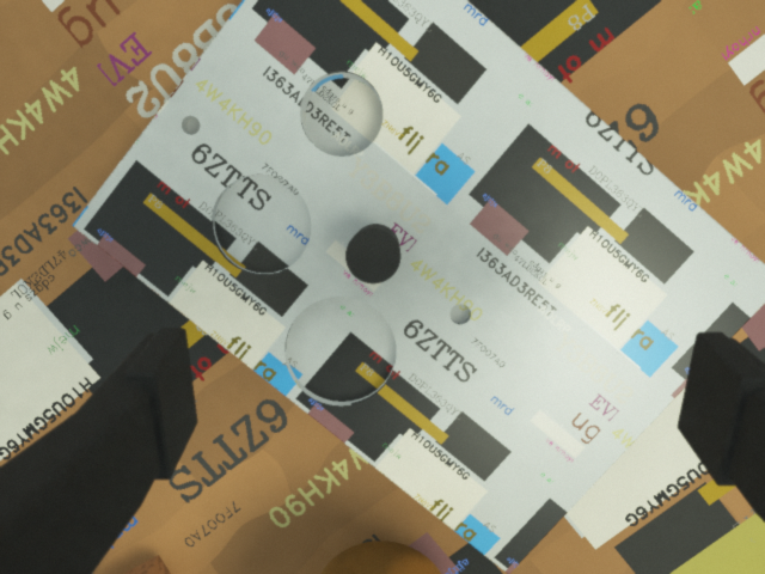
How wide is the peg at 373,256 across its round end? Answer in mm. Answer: 16
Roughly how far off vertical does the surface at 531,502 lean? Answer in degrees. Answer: 90
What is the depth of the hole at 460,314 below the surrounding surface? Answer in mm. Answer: 4
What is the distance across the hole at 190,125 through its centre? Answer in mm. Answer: 6
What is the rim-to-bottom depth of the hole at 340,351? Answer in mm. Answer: 4
